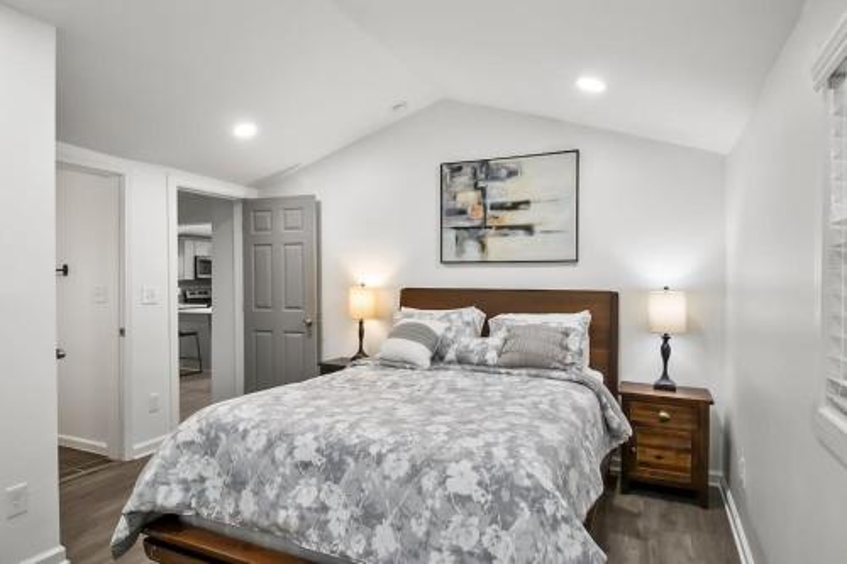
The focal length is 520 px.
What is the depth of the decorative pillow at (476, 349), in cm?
335.2
